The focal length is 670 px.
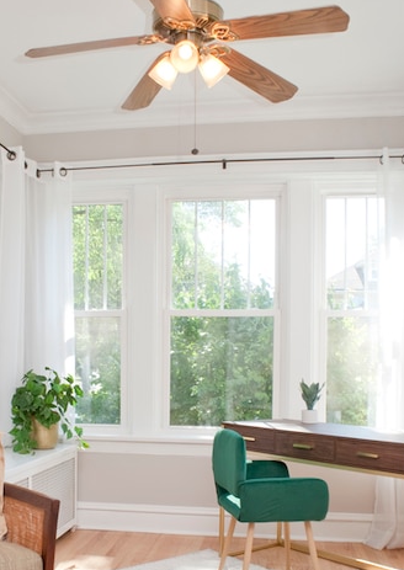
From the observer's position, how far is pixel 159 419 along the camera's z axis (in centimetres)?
451

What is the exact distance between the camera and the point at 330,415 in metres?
4.37

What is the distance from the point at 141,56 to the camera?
387 cm

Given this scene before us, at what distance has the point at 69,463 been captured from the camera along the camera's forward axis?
4.29m

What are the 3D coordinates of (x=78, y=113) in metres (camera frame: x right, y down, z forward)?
(-0.84, -1.13, 4.67)

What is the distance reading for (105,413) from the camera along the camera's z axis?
4564mm

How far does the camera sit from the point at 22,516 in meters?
2.42

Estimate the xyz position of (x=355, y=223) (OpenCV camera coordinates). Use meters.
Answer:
(1.00, -0.38, 4.56)

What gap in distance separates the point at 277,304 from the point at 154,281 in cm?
85

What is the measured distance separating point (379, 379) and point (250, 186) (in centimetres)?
155

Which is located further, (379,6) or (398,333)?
(398,333)

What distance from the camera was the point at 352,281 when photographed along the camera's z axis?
450cm

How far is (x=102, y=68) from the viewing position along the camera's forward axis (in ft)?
13.1

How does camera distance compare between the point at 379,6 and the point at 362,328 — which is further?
the point at 362,328

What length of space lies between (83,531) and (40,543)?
214 centimetres

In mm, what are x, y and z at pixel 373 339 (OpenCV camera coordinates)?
(1097, 360, 4357)

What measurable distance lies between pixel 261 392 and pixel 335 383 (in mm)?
485

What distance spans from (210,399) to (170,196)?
1.42 metres

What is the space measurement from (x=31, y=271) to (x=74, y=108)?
1.11m

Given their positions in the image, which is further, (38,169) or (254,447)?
(38,169)

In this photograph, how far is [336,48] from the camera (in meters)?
3.82
